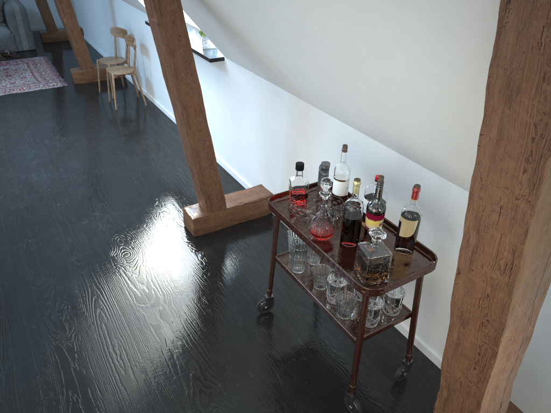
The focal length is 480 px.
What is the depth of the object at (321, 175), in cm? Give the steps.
Edge pixels: (323, 161), (319, 192)
True size: about 15.0 cm
Size in the image = sqrt((323 - 319)^2 + (192 - 161)^2) = 31 px
Distance from the camera = focal length * true size / size in the image = 480 * 15.0 / 31 = 232.3 cm
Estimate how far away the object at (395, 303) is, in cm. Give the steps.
Edge pixels: (401, 286), (391, 316)
True size: about 13.6 cm
Size in the image = sqrt((401 - 391)^2 + (316 - 286)^2) = 32 px
Distance from the camera = focal length * true size / size in the image = 480 * 13.6 / 32 = 204.0 cm
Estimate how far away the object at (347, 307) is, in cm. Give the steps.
Edge pixels: (345, 290), (345, 320)
True size: about 12.8 cm
Size in the image = 320 - 290 = 30 px
Distance from the camera = focal length * true size / size in the image = 480 * 12.8 / 30 = 204.8 cm
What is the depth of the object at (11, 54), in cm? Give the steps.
Edge pixels: (0, 52), (20, 56)
True size: about 29.3 cm
Size in the image = sqrt((20 - 0)^2 + (56 - 52)^2) = 20 px
Distance from the camera = focal length * true size / size in the image = 480 * 29.3 / 20 = 703.2 cm
